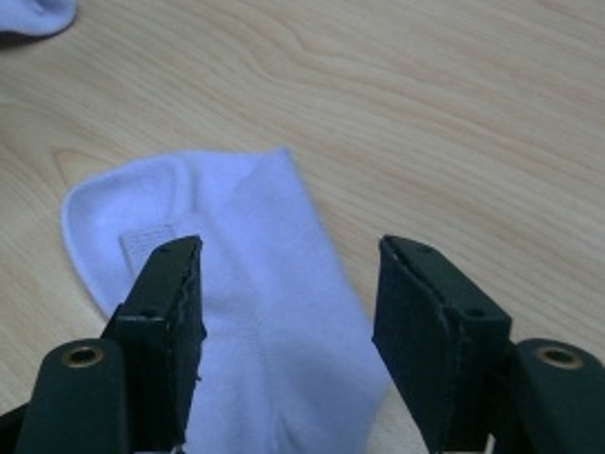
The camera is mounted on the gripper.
[request] Which sits closer to the camera, the spot at column 23, row 401 or the spot at column 425, row 310, in this frame?
[reply] It looks like the spot at column 425, row 310 is nearer.
[request] Estimate the distance from the camera to the spot at column 603, row 58.
[reply] I'd estimate 24.2 centimetres.
[request] Is the spot at column 154, row 3 or is the spot at column 526, row 234 the farther one from the camera?
[reply] I'd go with the spot at column 154, row 3.
[request] What's the depth to the spot at column 517, row 368?
[reply] Around 6.9 centimetres.
